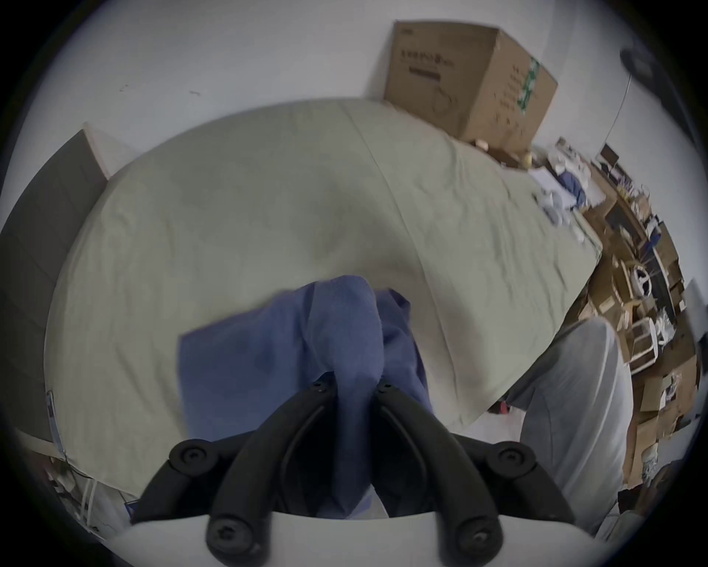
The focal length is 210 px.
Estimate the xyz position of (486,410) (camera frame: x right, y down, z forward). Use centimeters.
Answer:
(14.8, 14.2, 17.7)

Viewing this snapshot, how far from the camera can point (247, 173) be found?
1.130 ft

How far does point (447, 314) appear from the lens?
23.0 cm

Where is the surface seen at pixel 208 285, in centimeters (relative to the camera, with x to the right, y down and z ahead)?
(-18.1, 0.2, 22.1)

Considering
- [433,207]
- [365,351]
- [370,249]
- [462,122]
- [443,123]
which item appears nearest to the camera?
[365,351]

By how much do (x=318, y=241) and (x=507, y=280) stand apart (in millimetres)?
288

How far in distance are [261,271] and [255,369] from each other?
4.55 inches

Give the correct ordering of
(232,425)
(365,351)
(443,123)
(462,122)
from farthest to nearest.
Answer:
1. (443,123)
2. (462,122)
3. (232,425)
4. (365,351)

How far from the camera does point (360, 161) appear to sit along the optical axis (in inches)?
15.22

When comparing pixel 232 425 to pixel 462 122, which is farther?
pixel 462 122

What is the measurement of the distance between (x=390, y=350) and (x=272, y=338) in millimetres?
114

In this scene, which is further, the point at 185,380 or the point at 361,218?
the point at 361,218

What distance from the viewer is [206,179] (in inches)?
13.22

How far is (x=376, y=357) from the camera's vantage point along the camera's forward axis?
11.5 cm

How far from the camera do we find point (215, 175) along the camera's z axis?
0.344 meters

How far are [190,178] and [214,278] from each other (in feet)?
1.078

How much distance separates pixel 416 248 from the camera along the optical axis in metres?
0.275

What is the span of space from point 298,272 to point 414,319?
0.467 ft

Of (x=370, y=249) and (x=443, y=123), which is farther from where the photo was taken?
(x=443, y=123)

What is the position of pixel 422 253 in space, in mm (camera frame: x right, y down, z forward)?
(92, -42, 272)

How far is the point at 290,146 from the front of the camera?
0.410 m

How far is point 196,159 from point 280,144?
0.800 feet

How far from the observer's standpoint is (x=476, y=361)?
204mm
